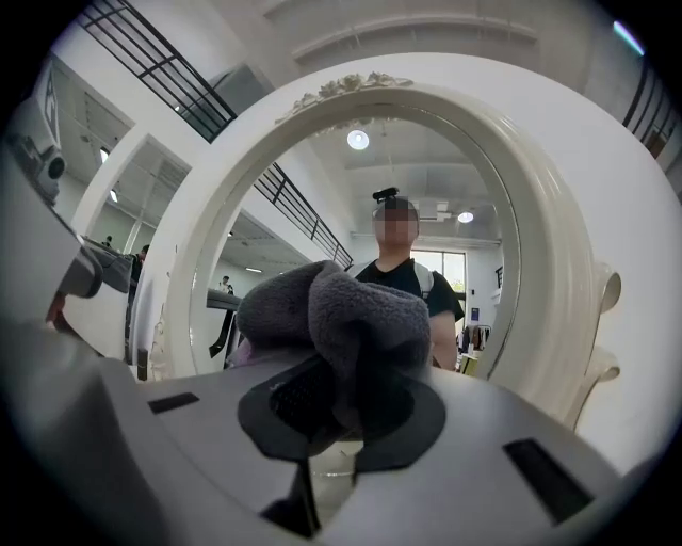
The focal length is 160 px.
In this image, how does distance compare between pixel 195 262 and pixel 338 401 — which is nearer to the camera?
pixel 338 401

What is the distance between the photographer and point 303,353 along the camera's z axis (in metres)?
0.10

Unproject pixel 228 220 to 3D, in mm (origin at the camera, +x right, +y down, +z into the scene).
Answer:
(-252, -113, 303)

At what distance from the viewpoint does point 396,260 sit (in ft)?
1.97

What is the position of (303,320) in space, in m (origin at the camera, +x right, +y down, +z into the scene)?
(-0.026, 0.032, 0.101)

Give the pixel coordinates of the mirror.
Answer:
(426, 180)

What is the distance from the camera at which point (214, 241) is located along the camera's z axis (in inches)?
11.04

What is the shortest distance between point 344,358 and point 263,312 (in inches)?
2.41

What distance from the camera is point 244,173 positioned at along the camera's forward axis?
0.30m

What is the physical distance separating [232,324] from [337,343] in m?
0.95

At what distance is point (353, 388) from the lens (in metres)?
0.09

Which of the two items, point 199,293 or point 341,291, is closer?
point 341,291

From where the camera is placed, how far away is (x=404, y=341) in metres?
0.09

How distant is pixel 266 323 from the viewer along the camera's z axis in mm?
102

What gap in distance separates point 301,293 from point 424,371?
0.282 feet

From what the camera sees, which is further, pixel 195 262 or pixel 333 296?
pixel 195 262

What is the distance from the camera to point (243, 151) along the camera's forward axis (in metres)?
0.28

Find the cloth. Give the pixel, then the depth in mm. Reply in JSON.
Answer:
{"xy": [342, 315], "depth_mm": 90}

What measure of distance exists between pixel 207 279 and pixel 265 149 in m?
0.31
